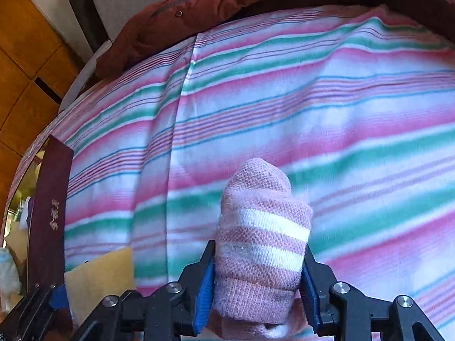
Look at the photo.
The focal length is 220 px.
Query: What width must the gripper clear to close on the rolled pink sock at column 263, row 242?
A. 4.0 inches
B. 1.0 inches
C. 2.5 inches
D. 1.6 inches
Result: D
